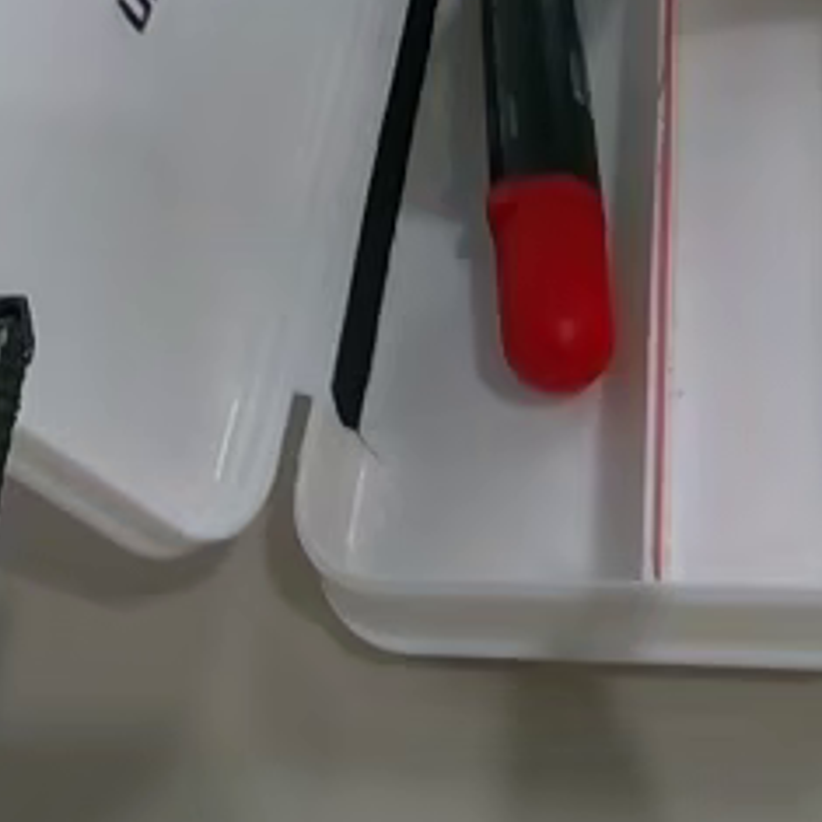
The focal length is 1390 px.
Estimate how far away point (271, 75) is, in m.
0.238
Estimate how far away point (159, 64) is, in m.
0.213
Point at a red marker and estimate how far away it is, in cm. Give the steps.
Pixel: (550, 222)
Opposite edges: (486, 133), (590, 122)
Size in pixels = √((590 − 486)² + (133 − 122)²) = 105 px
True size ≈ 1.8 cm
Depth = focal length × true size / size in pixels = 1390 × 1.8 / 105 = 23.8 cm
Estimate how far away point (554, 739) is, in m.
0.182
